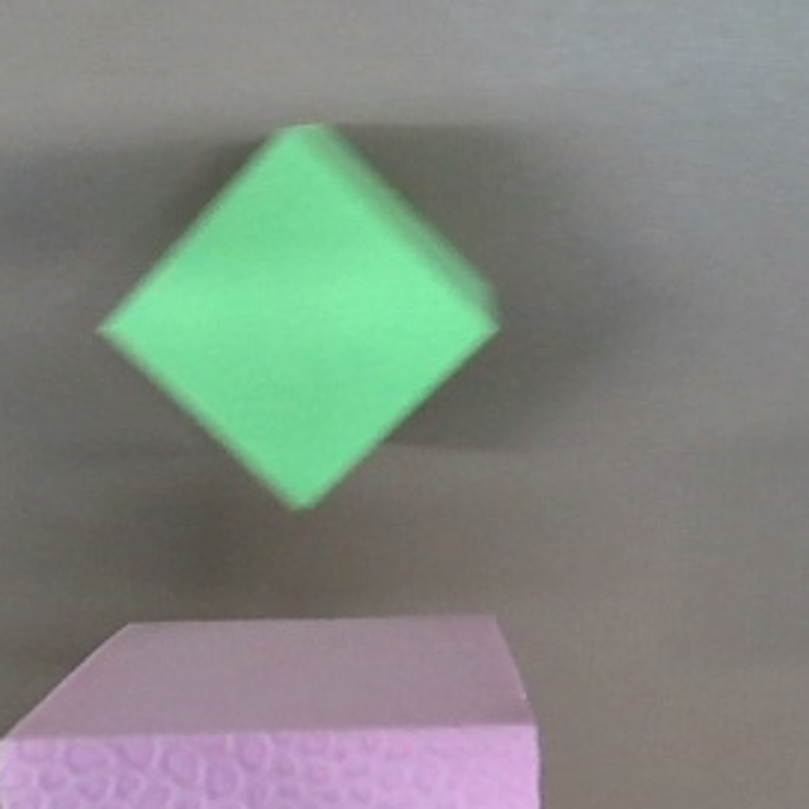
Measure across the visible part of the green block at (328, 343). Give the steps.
Actual size ≈ 6.1 cm
Endpoints: (204, 218), (403, 418)
Size in the image = sqrt((403 - 204)^2 + (418 - 218)^2) = 282 px
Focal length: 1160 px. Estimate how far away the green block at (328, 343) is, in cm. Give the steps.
Depth = focal length * actual size / size in the image = 1160 * 6.1 / 282 = 25.1 cm
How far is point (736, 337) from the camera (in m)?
0.30
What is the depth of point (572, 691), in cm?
33.1
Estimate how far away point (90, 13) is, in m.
0.29
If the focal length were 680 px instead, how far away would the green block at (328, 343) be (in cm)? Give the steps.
Depth = focal length * actual size / size in the image = 680 * 6.1 / 282 = 14.7 cm
